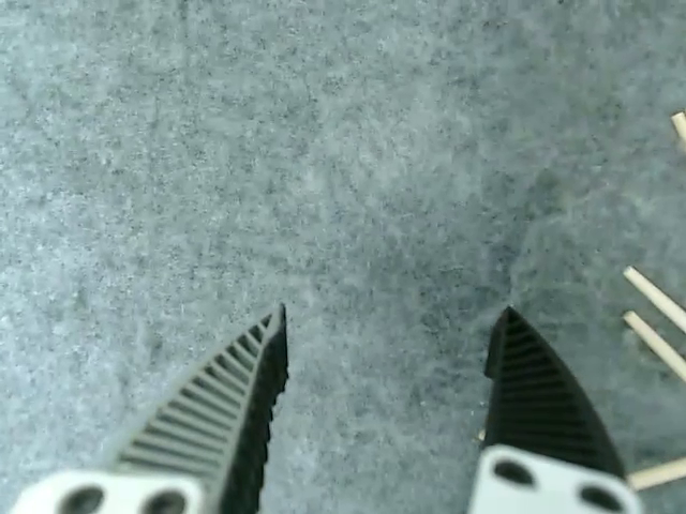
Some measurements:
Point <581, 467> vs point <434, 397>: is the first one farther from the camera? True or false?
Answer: false
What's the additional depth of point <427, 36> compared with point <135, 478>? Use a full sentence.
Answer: The front-to-back separation from point <135, 478> back to point <427, 36> is 11.3 centimetres.
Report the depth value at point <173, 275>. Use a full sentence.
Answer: The distance between the camera and point <173, 275> comes out to 18.7 centimetres.
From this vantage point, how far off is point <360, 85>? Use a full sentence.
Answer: The camera is separated from point <360, 85> by 18.8 centimetres.
